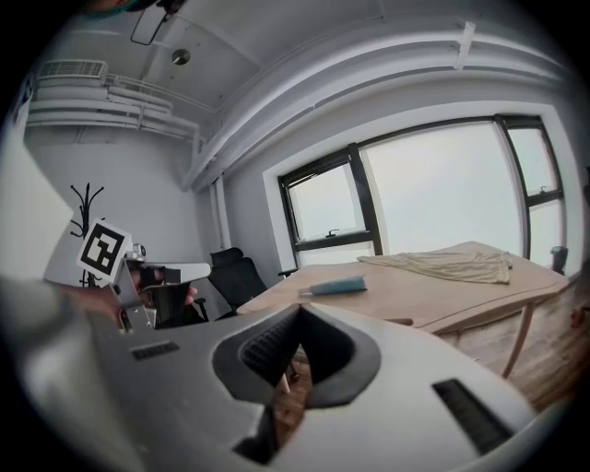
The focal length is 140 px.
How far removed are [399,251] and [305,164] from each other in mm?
1370

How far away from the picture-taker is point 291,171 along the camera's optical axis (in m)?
1.621

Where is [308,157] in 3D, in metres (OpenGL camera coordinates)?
(0.110, 0.806, -1.354)

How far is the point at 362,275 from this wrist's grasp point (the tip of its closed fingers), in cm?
77.9

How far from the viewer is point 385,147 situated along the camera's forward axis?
3.640 ft

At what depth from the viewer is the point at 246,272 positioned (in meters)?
1.361

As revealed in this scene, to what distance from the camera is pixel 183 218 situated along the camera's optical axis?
164.3cm

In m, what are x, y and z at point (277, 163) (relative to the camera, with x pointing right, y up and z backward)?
(-0.208, 0.731, -1.354)

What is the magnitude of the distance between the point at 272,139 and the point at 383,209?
1.329 m

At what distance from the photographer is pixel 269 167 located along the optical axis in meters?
1.414

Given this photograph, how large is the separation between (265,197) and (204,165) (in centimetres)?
80.8

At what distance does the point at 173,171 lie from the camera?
154.4 cm

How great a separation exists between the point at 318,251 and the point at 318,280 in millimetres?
775

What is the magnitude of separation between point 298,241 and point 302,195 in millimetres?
568

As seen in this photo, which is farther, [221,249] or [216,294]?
[216,294]

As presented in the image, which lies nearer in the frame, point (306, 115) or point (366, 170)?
point (306, 115)

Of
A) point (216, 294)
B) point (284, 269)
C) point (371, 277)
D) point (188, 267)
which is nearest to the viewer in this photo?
point (188, 267)

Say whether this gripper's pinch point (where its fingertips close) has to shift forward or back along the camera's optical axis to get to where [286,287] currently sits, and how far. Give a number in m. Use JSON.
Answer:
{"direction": "forward", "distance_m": 0.742}

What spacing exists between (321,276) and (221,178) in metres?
1.751

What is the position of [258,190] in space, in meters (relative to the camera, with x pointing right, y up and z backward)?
(-0.451, 0.498, -1.528)

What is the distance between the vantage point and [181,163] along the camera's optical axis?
1.637 metres

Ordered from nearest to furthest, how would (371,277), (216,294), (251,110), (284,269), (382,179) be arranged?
1. (371,277)
2. (251,110)
3. (382,179)
4. (284,269)
5. (216,294)

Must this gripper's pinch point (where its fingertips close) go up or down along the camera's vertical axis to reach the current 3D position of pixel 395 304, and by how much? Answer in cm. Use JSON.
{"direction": "down", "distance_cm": 19.8}

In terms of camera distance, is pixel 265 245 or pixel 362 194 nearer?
pixel 362 194

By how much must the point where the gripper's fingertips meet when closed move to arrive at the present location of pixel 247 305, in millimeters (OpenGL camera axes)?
(-266, -338, -575)

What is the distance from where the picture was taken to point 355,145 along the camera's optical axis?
117.8 centimetres

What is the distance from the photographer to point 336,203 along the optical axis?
1.456 meters
